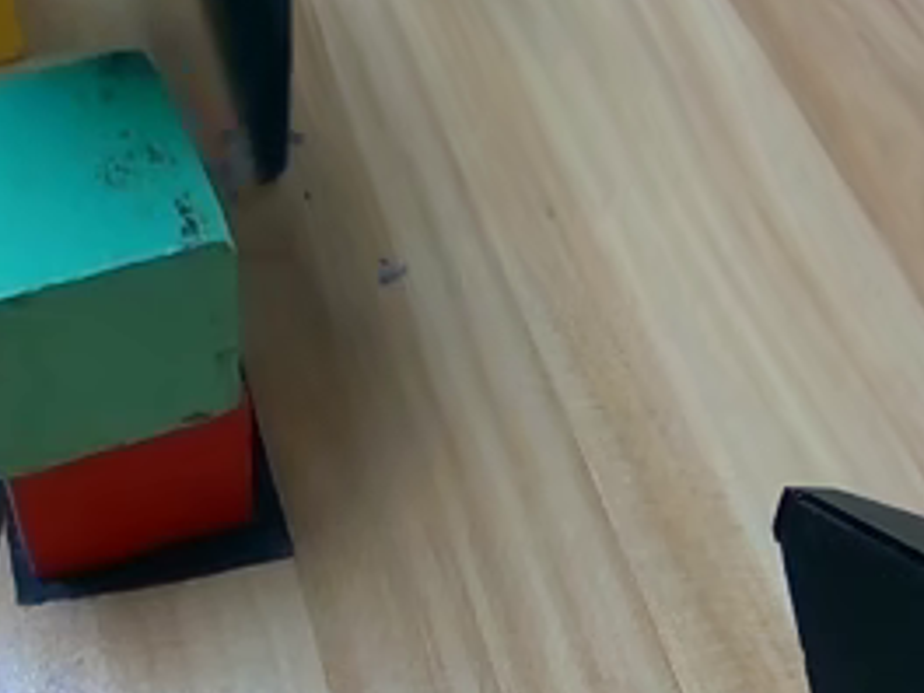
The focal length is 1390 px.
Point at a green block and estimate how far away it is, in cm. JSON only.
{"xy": [71, 236], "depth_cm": 17.6}
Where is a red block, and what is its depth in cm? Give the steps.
Location: (180, 484)
Endpoints: (22, 539), (249, 458)
Size in the image = sqrt((249 - 22)^2 + (539 - 458)^2) = 241 px
Actual size: about 3.9 cm
Depth = focal length * actual size / size in the image = 1390 * 3.9 / 241 = 22.5 cm
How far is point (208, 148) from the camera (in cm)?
29.1
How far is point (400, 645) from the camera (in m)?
0.229
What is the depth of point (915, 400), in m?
0.256
